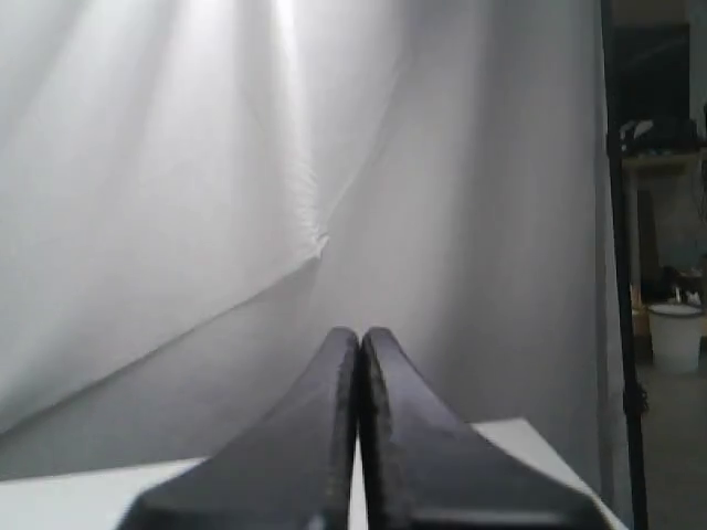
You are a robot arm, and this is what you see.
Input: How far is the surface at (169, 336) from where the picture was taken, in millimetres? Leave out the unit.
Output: 924
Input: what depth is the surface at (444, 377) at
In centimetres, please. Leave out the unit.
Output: 98.5
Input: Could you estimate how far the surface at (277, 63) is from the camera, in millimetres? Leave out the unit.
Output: 877
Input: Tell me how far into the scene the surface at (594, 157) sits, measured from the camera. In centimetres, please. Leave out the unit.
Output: 97.9
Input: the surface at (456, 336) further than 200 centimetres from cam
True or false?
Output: False.
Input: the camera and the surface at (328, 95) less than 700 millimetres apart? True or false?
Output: False.
